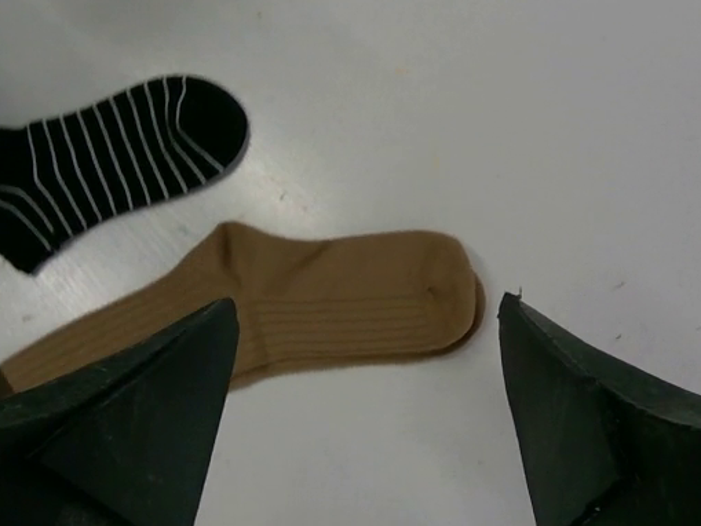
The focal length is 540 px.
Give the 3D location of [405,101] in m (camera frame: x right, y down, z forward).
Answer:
(0.039, -0.114, 0.377)

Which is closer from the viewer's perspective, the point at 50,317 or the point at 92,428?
the point at 92,428

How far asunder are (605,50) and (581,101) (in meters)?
0.05

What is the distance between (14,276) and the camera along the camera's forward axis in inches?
13.93

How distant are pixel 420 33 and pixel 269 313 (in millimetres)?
227

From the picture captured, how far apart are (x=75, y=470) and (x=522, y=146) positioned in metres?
0.35

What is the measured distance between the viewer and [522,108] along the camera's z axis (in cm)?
37.8

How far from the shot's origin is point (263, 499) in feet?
1.10

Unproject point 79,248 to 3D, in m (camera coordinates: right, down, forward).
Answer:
(-0.174, -0.010, 0.357)

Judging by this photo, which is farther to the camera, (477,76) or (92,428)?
(477,76)

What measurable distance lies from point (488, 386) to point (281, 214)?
0.18m

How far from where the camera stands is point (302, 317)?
344mm

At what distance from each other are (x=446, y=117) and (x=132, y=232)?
0.23 metres

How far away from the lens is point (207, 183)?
36.4 centimetres

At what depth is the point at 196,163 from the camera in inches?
14.20

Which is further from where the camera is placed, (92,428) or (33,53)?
(33,53)

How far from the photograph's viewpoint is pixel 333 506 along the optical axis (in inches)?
13.21

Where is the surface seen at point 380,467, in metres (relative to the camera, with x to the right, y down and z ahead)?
(0.019, 0.127, 0.340)

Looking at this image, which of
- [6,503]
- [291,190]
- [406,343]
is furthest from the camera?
[291,190]

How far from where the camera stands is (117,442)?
8.9 cm

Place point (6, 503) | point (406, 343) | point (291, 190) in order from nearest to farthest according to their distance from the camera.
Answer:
point (6, 503)
point (406, 343)
point (291, 190)

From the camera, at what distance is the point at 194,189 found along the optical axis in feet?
1.19

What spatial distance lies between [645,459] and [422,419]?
291 mm
